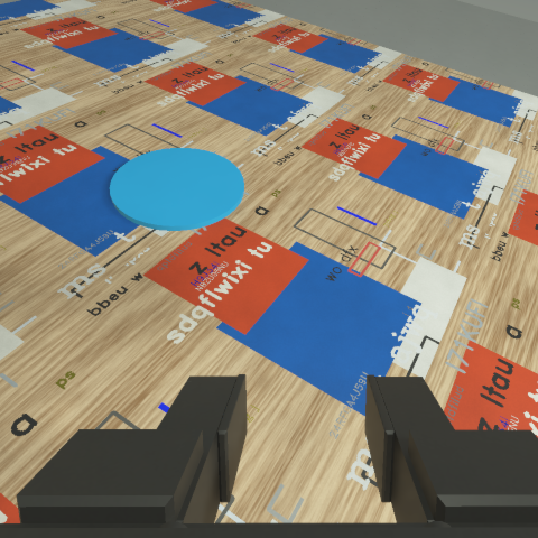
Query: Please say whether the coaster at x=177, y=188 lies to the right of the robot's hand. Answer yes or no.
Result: no
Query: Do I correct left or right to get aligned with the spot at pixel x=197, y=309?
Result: Left, judging by the image.
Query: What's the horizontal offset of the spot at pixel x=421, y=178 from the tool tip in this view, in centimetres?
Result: It comes to 9.2 centimetres right.
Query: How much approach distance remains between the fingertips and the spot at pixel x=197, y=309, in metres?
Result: Approx. 0.112 metres.
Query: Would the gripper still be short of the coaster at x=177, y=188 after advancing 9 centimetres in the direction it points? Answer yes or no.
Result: yes
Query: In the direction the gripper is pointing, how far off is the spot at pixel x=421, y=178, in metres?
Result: Still 0.235 metres.
